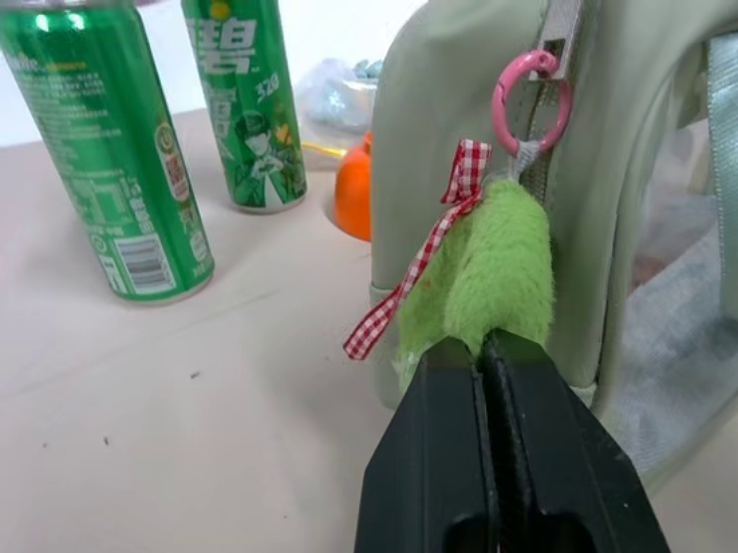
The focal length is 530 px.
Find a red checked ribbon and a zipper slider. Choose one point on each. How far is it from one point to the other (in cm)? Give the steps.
Red checked ribbon: pixel (462, 194), depth ≈ 11.5 cm
Zipper slider: pixel (560, 32), depth ≈ 11.0 cm
Offset across the image ≈ 3.8 cm
Depth offset = 11.5 - 11.0 = 0.5 cm
Straight-line distance = √(offset across the image² + depth offset²) = √(3.8² + 0.5²) = 3.8 cm
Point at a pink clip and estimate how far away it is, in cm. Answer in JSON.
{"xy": [540, 60], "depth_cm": 11.0}
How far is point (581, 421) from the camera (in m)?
0.07
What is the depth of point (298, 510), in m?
0.19
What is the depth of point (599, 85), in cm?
10.7
